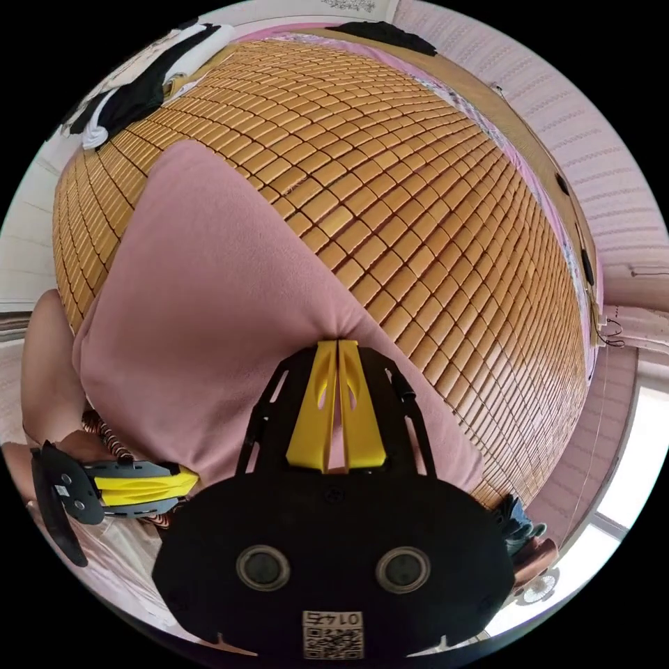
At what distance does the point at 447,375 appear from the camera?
22.1 centimetres

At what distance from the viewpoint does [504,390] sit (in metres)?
0.248

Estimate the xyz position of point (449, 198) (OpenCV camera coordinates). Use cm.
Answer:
(16.2, -20.5, 20.5)

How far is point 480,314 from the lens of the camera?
22.8 cm

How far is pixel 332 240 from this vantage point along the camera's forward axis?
0.184 m

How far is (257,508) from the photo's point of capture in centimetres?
3.9

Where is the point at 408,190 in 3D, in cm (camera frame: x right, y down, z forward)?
(9.1, -19.3, 19.4)

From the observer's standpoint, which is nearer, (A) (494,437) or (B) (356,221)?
(B) (356,221)

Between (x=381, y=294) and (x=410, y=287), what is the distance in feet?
0.127

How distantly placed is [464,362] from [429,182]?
0.823 feet

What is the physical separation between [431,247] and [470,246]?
2.95 inches

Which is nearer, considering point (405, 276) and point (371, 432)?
point (371, 432)

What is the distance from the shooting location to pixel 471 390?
0.230m

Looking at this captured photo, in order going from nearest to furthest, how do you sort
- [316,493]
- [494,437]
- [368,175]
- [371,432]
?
[316,493] < [371,432] < [368,175] < [494,437]

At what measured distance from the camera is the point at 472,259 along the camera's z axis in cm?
21.8

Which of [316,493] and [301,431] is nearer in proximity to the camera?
[316,493]

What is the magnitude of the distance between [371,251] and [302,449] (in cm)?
19.4

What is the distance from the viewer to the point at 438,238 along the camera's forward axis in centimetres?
20.7

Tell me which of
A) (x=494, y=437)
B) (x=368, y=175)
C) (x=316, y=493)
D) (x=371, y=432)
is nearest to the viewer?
(x=316, y=493)

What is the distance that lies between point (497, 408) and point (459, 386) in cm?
12.1

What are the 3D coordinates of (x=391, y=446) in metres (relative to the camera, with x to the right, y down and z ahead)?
(0.019, 0.036, 0.062)

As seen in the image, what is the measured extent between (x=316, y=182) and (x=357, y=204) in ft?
0.173

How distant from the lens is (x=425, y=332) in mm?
212
